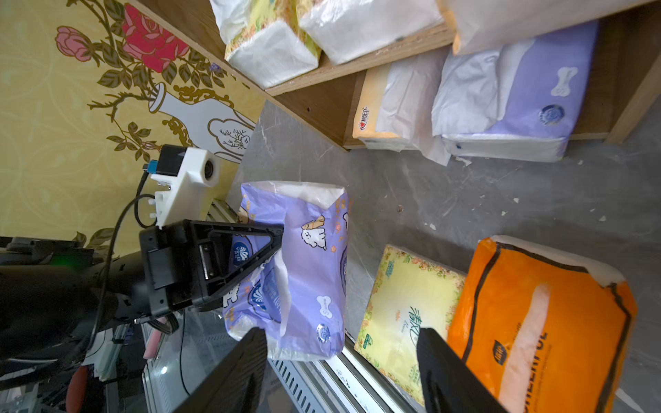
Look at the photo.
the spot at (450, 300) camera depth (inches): 8.7
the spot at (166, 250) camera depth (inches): 7.2
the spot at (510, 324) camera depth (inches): 6.8
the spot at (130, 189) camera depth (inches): 20.7
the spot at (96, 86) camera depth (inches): 17.3
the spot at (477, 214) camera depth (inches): 10.5
